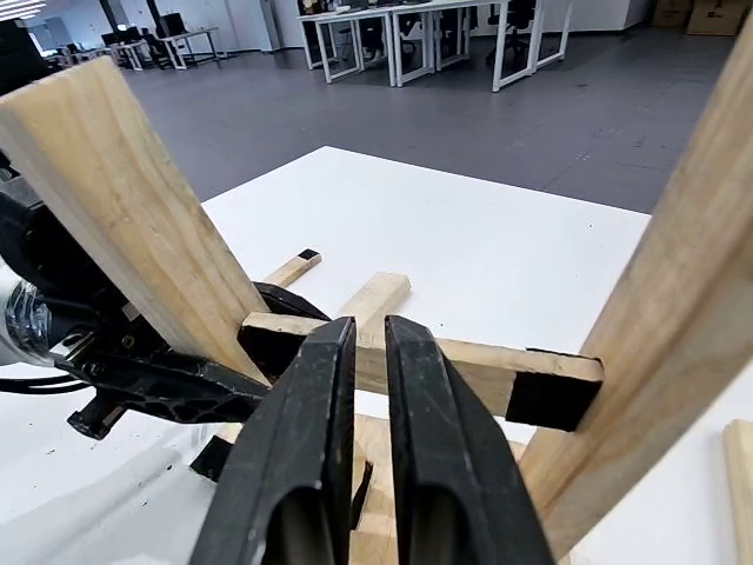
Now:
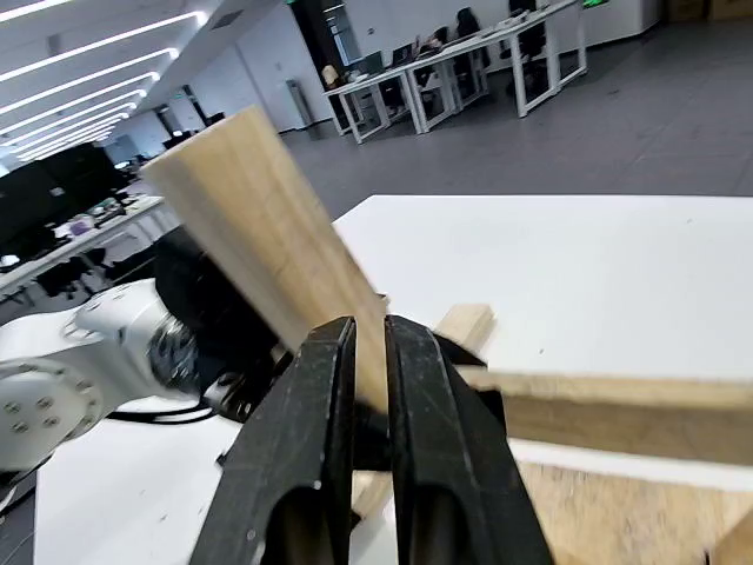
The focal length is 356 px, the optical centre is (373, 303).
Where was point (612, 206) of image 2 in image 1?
[535, 202]
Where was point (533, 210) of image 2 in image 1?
[470, 192]
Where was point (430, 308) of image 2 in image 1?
[356, 272]
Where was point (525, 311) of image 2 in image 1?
[438, 286]
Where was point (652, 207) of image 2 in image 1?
[567, 209]
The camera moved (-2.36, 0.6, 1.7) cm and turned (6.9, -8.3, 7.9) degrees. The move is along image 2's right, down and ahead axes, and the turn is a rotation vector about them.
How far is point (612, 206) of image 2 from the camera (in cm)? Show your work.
Match in image 1: (535, 202)
Lens distortion: small
Corrected for the turn = (535, 202) rotated by (-6.9, 8.3, -7.9) degrees = (582, 215)
Parallax in x = 582 - 612 = -30 px
Pixels from centre = 582 - 373 = 209 px
Depth = (focal length × move right - pixels from centre × move ahead) / parallax = (356 × (-2.36) - 209 × 1.7) / (-30) = (-840.16 - 355.3) / (-30) = -1195.46 / (-30) = 39.8 cm
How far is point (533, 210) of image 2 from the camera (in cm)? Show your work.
Match in image 1: (470, 192)
Lens distortion: small
Corrected for the turn = (470, 192) rotated by (-6.9, 8.3, -7.9) degrees = (510, 217)
Parallax in x = 510 - 533 = -23 px
Pixels from centre = 510 - 373 = 137 px
Depth = (focal length × move right - pixels from centre × move ahead) / parallax = (356 × (-2.36) - 137 × 1.7) / (-23) = (-840.16 - 232.9) / (-23) = -1073.06 / (-23) = 46.7 cm
